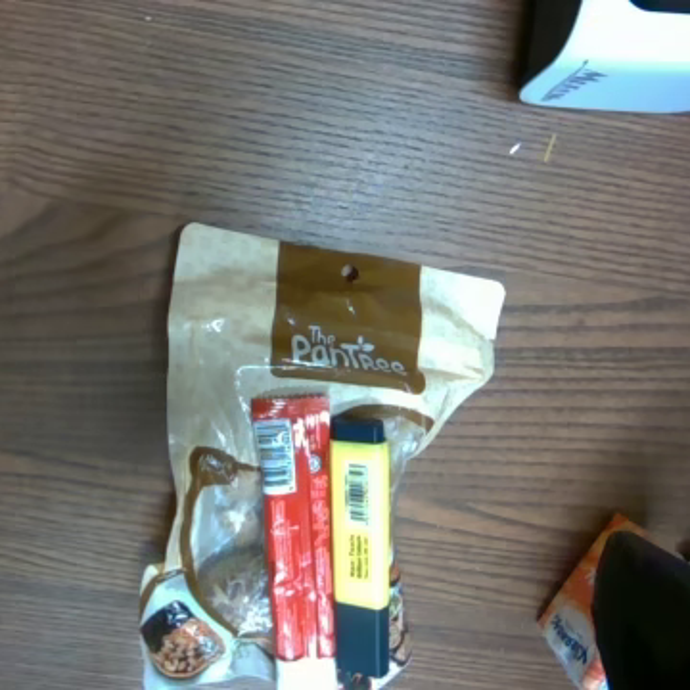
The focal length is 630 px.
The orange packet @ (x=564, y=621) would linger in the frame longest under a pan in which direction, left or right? right
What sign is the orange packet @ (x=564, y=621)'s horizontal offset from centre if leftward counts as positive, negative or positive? negative
